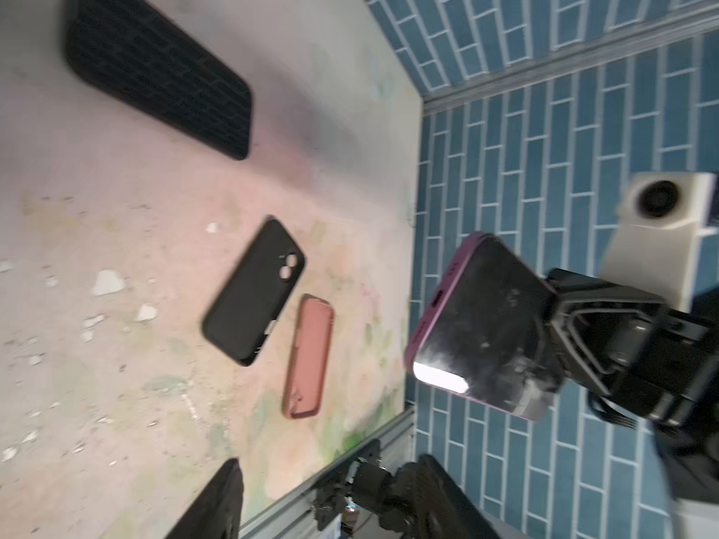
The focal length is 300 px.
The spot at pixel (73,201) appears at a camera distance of 19 centimeters.
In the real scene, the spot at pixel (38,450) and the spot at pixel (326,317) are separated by 32 centimeters, point to point.
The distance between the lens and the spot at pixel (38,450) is 17 centimeters.
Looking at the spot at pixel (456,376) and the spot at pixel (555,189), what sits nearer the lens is the spot at pixel (456,376).
